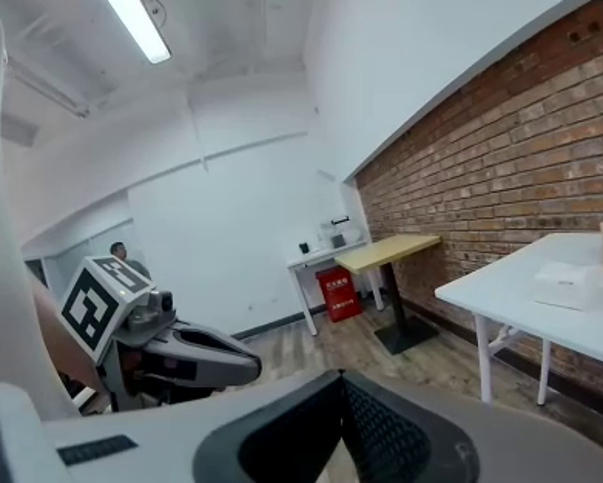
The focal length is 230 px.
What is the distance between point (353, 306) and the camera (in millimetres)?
2324

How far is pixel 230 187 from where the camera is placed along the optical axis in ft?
8.735

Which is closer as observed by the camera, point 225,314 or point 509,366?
point 509,366

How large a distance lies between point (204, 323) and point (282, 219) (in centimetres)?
153.7

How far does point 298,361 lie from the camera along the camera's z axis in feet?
5.867

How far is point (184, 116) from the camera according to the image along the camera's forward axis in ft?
8.625

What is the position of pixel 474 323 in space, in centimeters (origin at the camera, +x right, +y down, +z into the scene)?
(103.7, 49.2, 113.2)

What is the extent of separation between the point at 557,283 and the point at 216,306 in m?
2.898

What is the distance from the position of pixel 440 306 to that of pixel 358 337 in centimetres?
73.8

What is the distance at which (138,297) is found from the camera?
0.669ft

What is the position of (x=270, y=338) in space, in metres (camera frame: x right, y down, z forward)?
(-0.358, 1.048, 2.452)

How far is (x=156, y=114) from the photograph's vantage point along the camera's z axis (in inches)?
103.00

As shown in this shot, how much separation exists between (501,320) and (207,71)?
11.429ft

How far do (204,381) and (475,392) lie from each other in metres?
1.279

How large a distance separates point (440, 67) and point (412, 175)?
774 millimetres

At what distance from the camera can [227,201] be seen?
8.735 ft

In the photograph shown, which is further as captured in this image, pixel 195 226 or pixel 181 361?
pixel 195 226

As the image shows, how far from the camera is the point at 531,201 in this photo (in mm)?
644

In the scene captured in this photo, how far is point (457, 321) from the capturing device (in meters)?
1.302

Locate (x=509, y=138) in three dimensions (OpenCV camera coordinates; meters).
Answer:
(0.797, -0.436, 0.674)

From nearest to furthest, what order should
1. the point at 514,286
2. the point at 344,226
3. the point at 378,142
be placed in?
1. the point at 514,286
2. the point at 378,142
3. the point at 344,226

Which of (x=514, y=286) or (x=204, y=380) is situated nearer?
(x=204, y=380)

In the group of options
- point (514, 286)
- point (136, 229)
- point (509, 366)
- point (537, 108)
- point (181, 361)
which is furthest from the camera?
point (136, 229)
